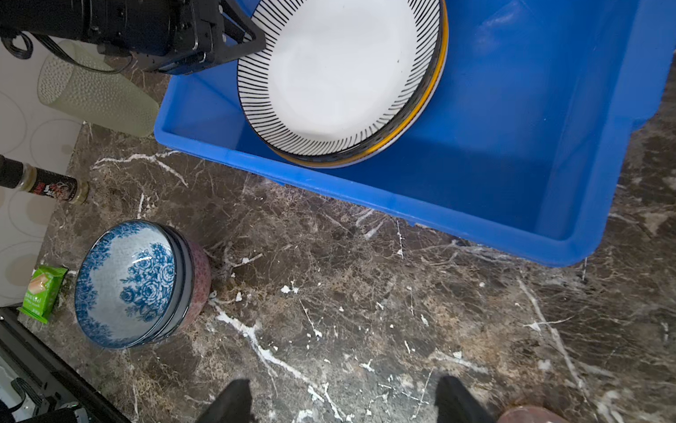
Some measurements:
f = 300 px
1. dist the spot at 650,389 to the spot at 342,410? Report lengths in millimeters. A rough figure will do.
About 231 mm
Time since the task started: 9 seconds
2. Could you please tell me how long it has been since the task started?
9 seconds
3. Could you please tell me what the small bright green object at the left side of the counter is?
It looks like a small green packet.
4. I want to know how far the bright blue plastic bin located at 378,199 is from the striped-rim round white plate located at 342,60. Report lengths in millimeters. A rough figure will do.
About 184 mm
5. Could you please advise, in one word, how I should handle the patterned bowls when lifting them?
Gently
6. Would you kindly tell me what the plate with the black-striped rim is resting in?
A blue plastic bin
